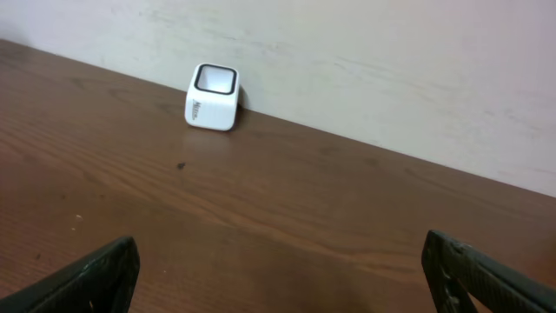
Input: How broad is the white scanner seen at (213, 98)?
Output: about 3.5 in
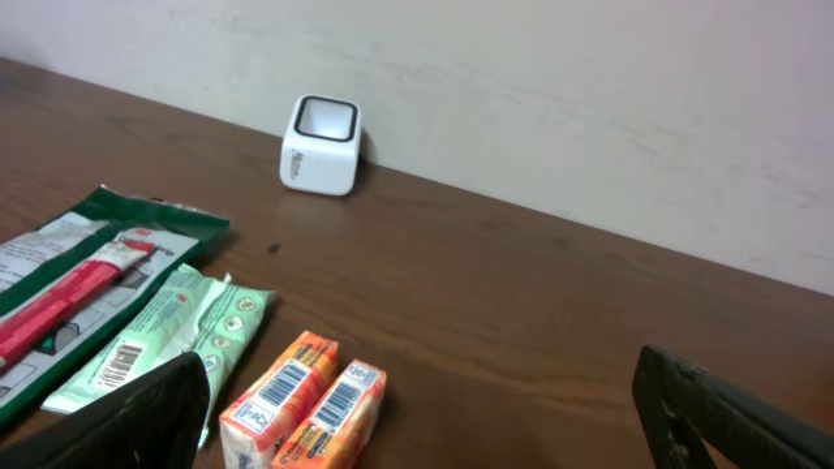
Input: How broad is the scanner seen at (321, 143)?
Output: about 3.4 in
